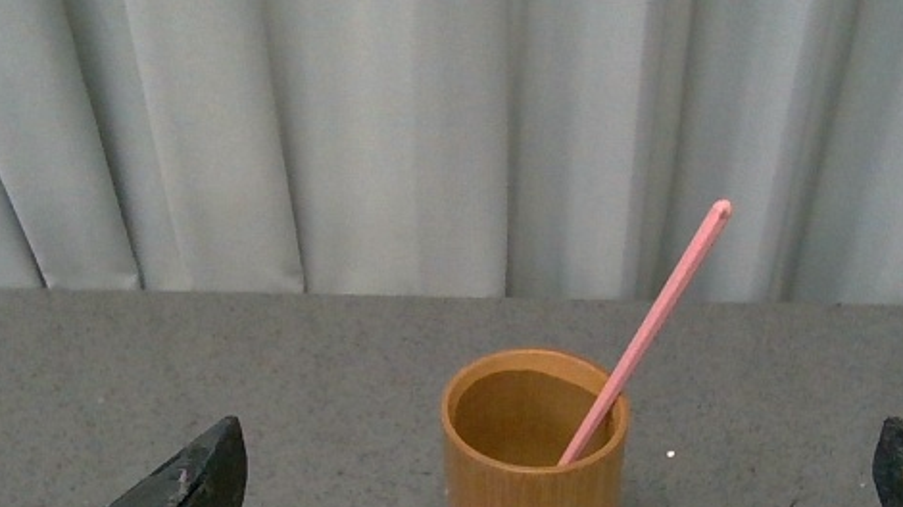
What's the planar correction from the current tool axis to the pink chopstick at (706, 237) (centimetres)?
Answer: Shift 7.6cm to the right and 6.7cm down.
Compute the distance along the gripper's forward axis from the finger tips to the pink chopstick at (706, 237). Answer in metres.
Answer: 0.183m or so.
